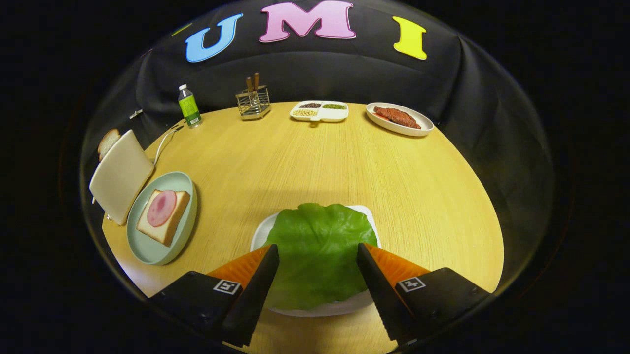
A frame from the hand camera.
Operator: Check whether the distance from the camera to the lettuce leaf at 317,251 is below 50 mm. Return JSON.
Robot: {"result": false}
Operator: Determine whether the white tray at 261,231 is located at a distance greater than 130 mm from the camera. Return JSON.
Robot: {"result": true}
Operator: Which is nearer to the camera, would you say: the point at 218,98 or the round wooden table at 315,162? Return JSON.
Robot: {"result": "round wooden table at 315,162"}
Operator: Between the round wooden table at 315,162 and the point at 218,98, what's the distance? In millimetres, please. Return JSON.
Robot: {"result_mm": 686}
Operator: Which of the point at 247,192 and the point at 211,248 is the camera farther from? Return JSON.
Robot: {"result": "point at 247,192"}
